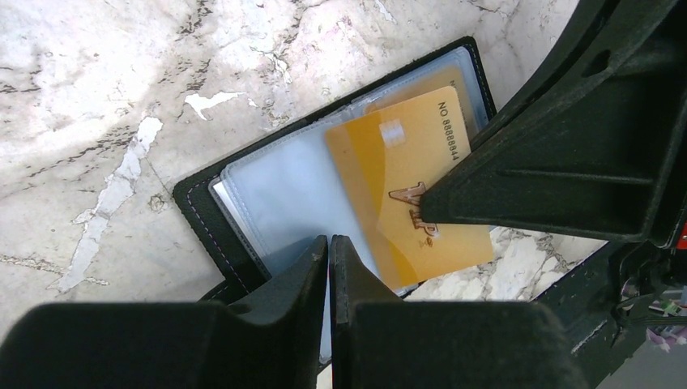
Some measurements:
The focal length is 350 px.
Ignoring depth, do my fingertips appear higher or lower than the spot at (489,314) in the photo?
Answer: higher
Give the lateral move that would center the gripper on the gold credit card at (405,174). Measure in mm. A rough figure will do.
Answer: 32 millimeters right
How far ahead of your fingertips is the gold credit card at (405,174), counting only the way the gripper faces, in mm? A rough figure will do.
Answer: 22 millimeters
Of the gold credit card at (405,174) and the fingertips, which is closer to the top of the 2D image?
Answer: the gold credit card at (405,174)
